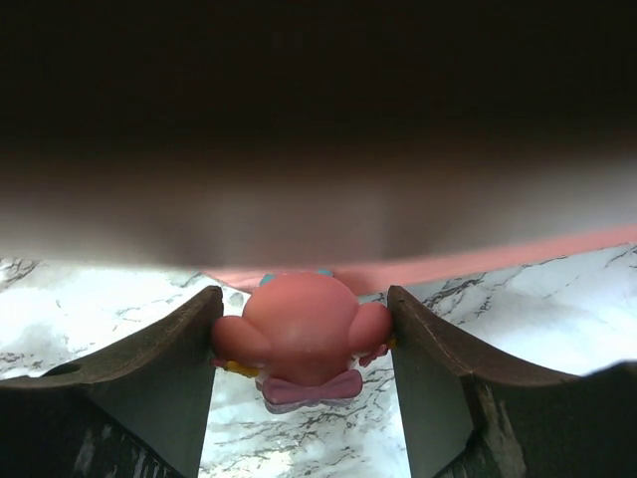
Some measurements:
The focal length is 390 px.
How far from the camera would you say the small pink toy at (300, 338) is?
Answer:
11.9 cm
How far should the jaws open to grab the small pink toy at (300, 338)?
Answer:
4.7 cm
